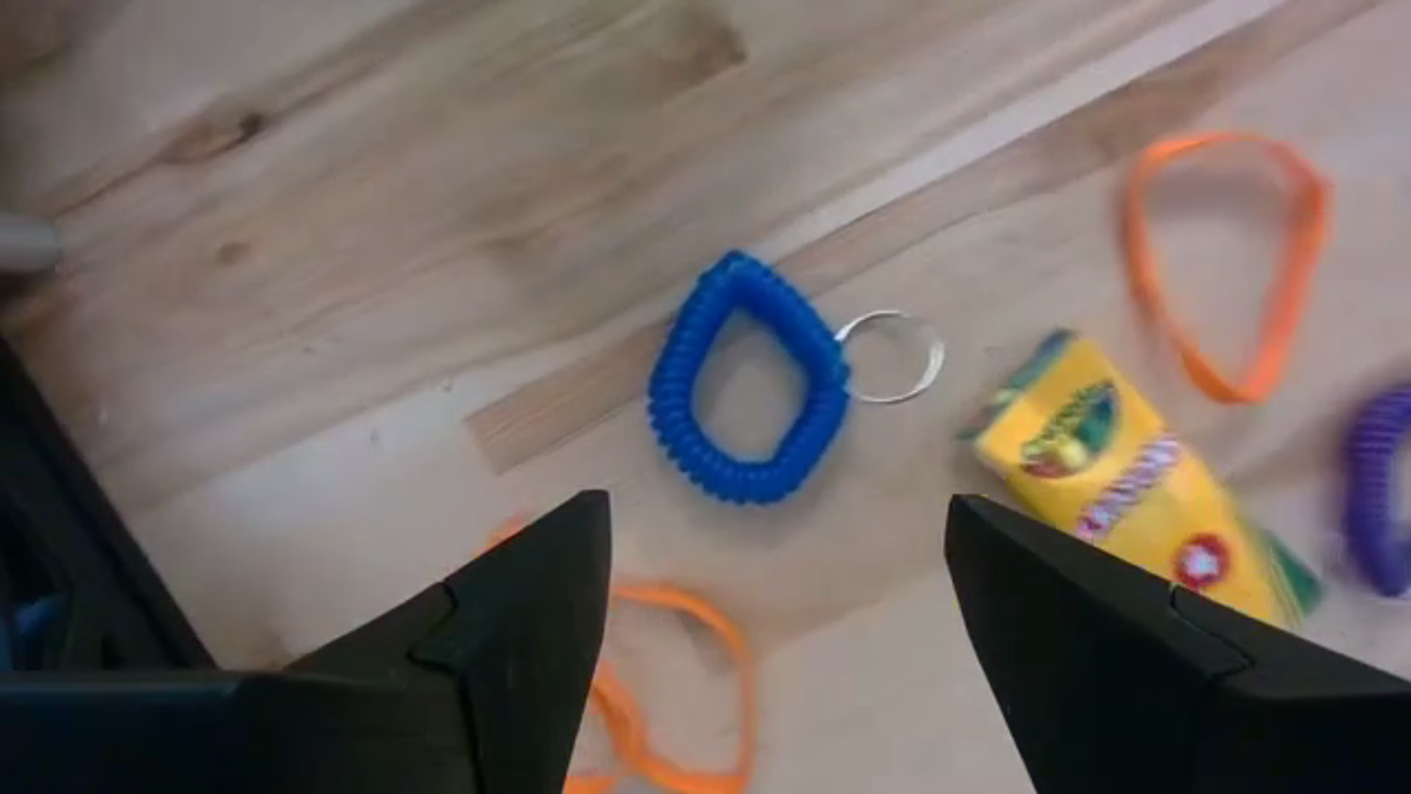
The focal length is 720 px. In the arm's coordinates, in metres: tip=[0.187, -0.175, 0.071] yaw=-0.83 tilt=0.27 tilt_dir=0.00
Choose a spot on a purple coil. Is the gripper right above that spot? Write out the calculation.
Purple coil: at (1370, 470)
Spot straight below the gripper: (708, 448)
Error right in the image: about 0.167 m
Error up in the image: about -0.010 m
Image right, in the arm's axes = (cos(yaw), sin(yaw)) = (cos(-0.83), sin(-0.83)) = (0.675, -0.738)
Image up, in the arm's axes = (-sin(yaw), cos(yaw)) = (0.738, 0.675)
Move = error right * image right + error up * image up = 0.167 * (0.675, -0.738) + (-0.010) * (0.738, 0.675) = (0.105, -0.130) m
New position = tip + move = (0.187, -0.175) + (0.105, -0.130) = (0.292, -0.305) m
Distance to move = sqrt(0.105^2 + (-0.130)^2) = 0.167 m
Lined up (within 0.02 m)? 0.167 >= 0.02, so no
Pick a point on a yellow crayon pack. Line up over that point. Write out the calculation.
Yellow crayon pack: at (1085, 451)
Spot straight below the gripper: (708, 448)
Error right in the image: about 0.085 m
Error up in the image: about 0.000 m
Image right, in the arm's axes = (cos(yaw), sin(yaw)) = (cos(-0.83), sin(-0.83)) = (0.675, -0.738)
Image up, in the arm's axes = (-sin(yaw), cos(yaw)) = (0.738, 0.675)
Move = error right * image right + error up * image up = 0.085 * (0.675, -0.738) + 0.000 * (0.738, 0.675) = (0.057, -0.063) m
New position = tip + move = (0.187, -0.175) + (0.057, -0.063) = (0.244, -0.238) m
Distance to move = sqrt(0.057^2 + (-0.063)^2) = 0.085 m
Already lined up (within 0.02 m)? 0.085 >= 0.02, so no
